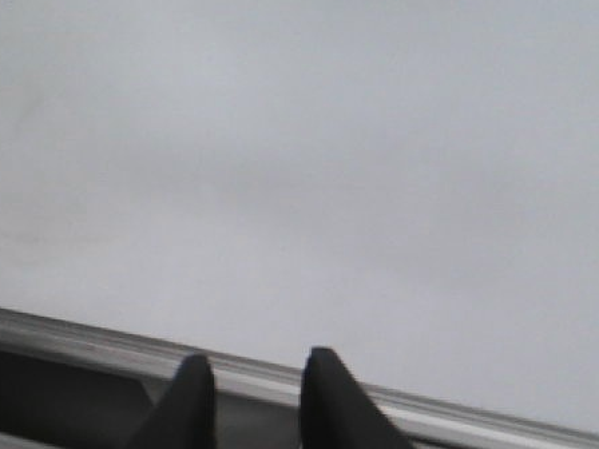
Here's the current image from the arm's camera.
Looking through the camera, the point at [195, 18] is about 25.4cm away.
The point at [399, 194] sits 26.2cm from the camera.
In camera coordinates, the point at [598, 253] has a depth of 25.2cm.
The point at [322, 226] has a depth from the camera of 27.4cm.
